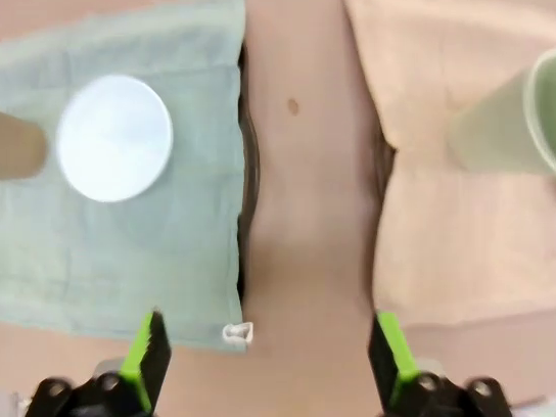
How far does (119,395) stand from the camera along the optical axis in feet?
0.284

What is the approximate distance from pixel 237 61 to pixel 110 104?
12.4 cm

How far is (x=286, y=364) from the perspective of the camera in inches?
14.59

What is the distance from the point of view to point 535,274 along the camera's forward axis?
1.102 ft

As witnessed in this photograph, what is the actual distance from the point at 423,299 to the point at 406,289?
23 millimetres

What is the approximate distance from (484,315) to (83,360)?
0.468m

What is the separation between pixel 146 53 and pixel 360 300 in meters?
0.332

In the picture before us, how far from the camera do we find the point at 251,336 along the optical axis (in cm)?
35.8

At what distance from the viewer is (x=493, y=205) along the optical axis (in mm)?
341

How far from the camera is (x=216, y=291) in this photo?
34.7 cm

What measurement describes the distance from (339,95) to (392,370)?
0.967ft

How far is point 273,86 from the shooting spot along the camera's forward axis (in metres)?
0.354

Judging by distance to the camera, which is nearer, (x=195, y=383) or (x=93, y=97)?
(x=93, y=97)

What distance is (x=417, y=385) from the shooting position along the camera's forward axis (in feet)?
0.304

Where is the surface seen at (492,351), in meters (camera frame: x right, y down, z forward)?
(0.250, 0.162, 0.359)

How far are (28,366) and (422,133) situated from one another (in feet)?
1.827

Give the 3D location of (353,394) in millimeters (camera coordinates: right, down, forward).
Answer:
(84, 203, 369)

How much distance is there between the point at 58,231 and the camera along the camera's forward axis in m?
0.364

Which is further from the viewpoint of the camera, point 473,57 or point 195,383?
point 195,383

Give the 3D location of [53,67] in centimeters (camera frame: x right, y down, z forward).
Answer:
(-24.8, -16.0, 34.1)
